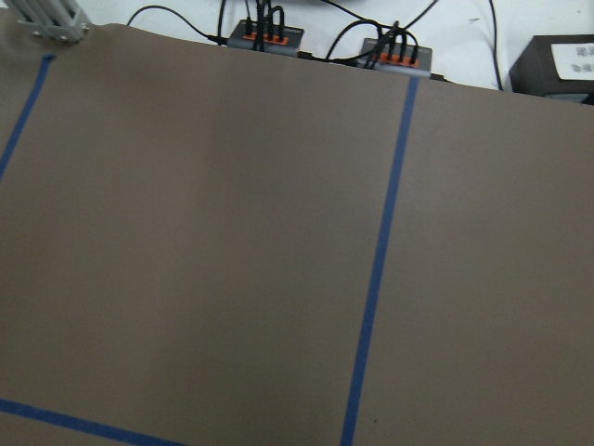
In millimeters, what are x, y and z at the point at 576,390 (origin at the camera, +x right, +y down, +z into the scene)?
(239, 145, 366)

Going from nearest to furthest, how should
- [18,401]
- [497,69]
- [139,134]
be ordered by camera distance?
[18,401], [139,134], [497,69]

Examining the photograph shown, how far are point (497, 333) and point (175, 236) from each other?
12.18 inches

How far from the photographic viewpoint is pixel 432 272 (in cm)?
39.9

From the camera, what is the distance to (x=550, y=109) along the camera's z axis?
1.451 feet

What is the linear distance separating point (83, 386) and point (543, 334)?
41.0cm

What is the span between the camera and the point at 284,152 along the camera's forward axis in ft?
1.437

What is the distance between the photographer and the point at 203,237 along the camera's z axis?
1.363ft

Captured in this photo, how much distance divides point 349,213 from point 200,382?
0.206 meters

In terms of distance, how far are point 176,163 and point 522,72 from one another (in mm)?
435

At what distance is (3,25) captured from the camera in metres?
0.493

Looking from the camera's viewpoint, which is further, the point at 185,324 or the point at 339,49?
the point at 339,49

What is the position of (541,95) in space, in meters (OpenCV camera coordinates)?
(0.284, -0.147, 0.499)

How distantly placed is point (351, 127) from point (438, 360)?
0.239 m

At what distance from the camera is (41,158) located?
445 mm

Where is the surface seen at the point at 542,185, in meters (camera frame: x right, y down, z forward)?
(0.239, -0.035, 0.419)

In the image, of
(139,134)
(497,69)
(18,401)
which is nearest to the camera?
(18,401)

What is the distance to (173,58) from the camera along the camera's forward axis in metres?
0.474

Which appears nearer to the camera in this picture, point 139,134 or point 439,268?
point 439,268

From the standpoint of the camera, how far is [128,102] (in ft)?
1.510

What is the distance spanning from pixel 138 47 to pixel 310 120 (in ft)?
0.697

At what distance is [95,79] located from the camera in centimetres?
47.0

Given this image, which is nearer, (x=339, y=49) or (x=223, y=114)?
(x=223, y=114)
